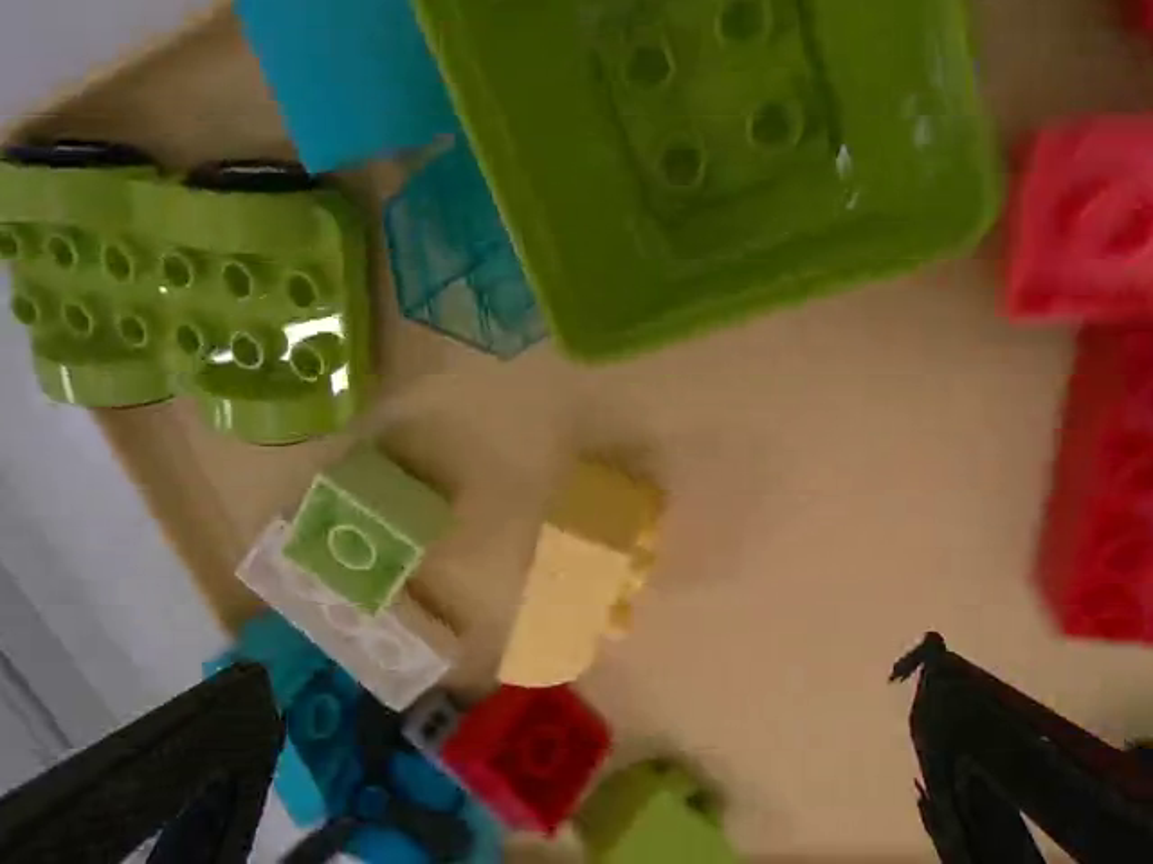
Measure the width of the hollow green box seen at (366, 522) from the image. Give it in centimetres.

3.2 centimetres

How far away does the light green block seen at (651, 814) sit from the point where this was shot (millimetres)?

196 millimetres

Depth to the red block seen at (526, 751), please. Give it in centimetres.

19.6 centimetres

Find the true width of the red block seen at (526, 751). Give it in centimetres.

3.9 centimetres

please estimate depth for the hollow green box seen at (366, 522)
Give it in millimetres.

176 millimetres

